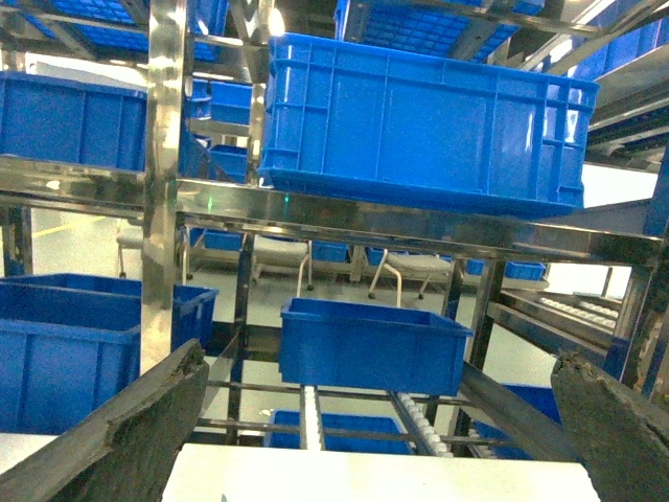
- what depth is the roller lanes at (315, 413) at
A: 7.4 inches
B: 15.6 inches
C: 70.3 inches
D: 33.2 inches
- D: 33.2 inches
- How far away does the spot at pixel (643, 143) sit from the point where this was shot?
A: 29.6 inches
B: 46.6 inches
C: 73.3 inches
D: 115.3 inches
- B: 46.6 inches
- What's the depth to the spot at pixel (154, 333)?
A: 65.1 inches
B: 36.9 inches
C: 20.9 inches
D: 114.8 inches
- C: 20.9 inches
- What depth does the camera see the spot at pixel (417, 68) at?
A: 36.8 inches
B: 19.6 inches
- B: 19.6 inches
- Can you tell me whether the spot at pixel (454, 188) or the spot at pixel (119, 481) is closer to the camera?
A: the spot at pixel (119, 481)
B: the spot at pixel (454, 188)
- A: the spot at pixel (119, 481)
- From this vantage point, how far off is the spot at pixel (525, 150)?
A: 40.9 inches
B: 20.5 inches
- B: 20.5 inches
- How far is the roller lanes at (315, 413) away from the spot at pixel (154, 333)?
A: 16.5 inches
B: 23.2 inches
- A: 16.5 inches
- Kindly provide the distance between the spot at pixel (643, 143) and the spot at pixel (525, 150).
A: 57.1 inches
B: 36.6 inches
- B: 36.6 inches
